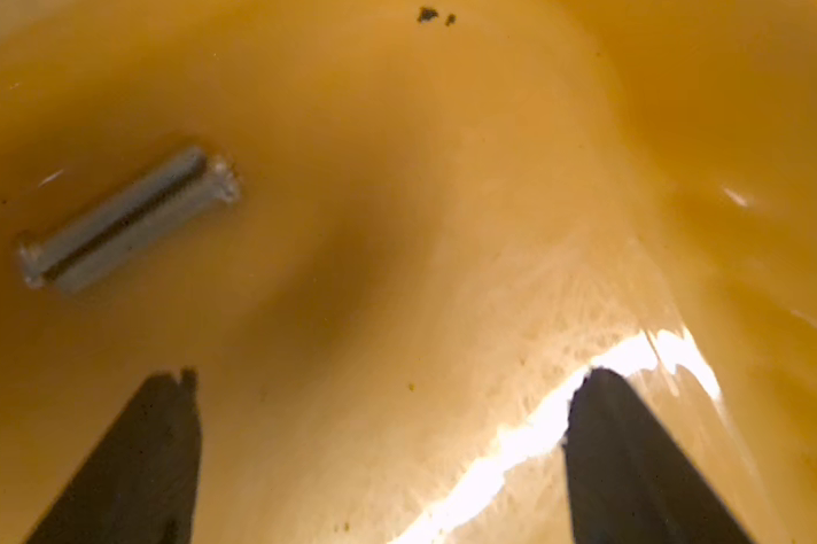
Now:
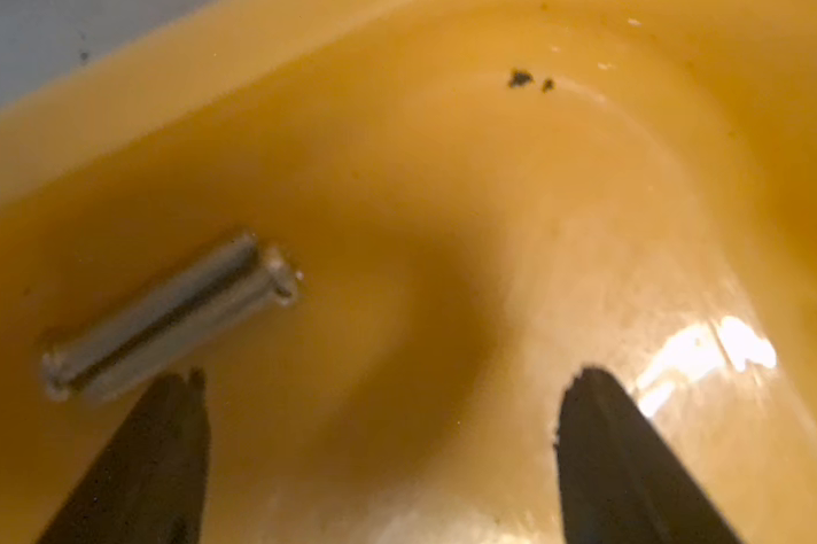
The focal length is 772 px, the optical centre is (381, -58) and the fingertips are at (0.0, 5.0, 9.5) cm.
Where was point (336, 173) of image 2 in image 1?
[273, 95]
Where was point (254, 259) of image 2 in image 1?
[202, 165]
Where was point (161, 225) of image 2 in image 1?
[118, 131]
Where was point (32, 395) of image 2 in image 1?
[11, 283]
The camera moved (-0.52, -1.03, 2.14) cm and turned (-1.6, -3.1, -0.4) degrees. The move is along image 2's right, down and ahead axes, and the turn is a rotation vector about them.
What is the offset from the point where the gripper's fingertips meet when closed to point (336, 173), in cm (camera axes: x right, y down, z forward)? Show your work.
Match in image 1: (273, 95)
Lens distortion: small
With the camera's turn undone = (273, 95) rotated by (1.6, 3.1, 0.4) degrees = (315, 71)
Parallax in y = 71 - 173 = -102 px
Pixels from centre = 71 - (-58) = 129 px
Depth = (focal length * move down - pixels from centre * move ahead) / parallax = (772 * (-1.03) - 129 * 2.14) / (-102) = (-795.16 - 276.06) / (-102) = -1071.22 / (-102) = 10.5 cm
Right of the camera ~ -0.6 cm
Down from the camera ~ 2.9 cm
From the fingertips = (right, down, depth) - fingertips = (-0.6, 2.9, 10.5) - (0.0, 5.0, 9.5) = (-0.6, -2.1, 1.0) cm
Would the fingertips close on that exact spot? no
